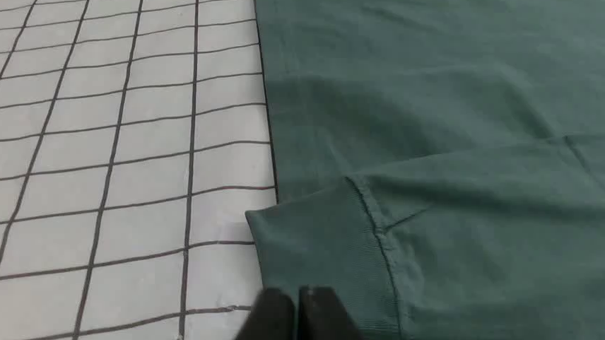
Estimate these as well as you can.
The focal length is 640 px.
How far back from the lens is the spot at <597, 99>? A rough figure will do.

37 cm

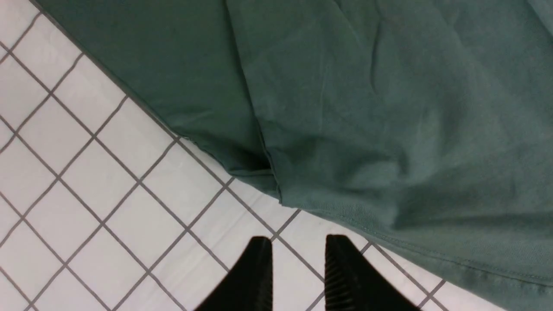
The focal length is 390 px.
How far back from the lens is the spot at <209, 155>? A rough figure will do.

28 cm

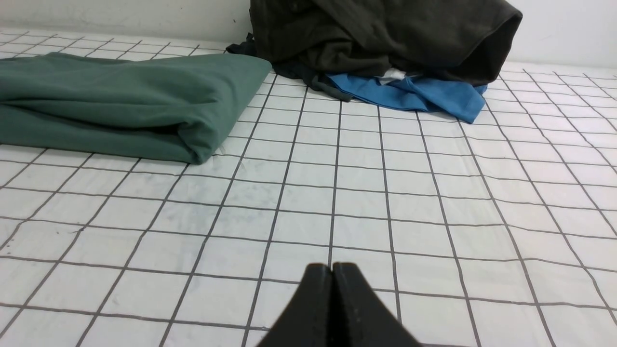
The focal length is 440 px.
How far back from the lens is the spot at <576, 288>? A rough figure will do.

31 cm

